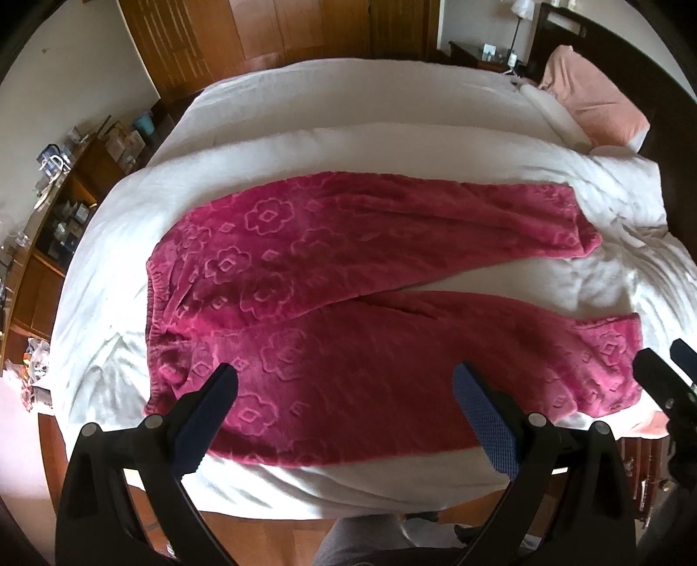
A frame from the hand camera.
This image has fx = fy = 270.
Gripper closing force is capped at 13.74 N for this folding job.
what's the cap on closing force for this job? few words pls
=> 13.74 N
What depth would a depth sensor at the camera report for the spot at pixel (415, 504)?
=> Around 29.1 centimetres
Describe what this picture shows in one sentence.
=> A wrist or hand-held gripper camera looks down at dark pink fleece pants with a flower pattern laid flat on a white-covered bed, with wooden furniture around the room.
Could you estimate how far the spot at pixel (421, 275) is from the camera?
=> Around 38.5 centimetres
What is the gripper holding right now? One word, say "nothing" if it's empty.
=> Nothing
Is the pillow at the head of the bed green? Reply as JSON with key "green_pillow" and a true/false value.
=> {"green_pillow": false}
Tell me how far it is between the white bedding at (349, 144) and the spot at pixel (295, 415).
=> Around 50.6 centimetres
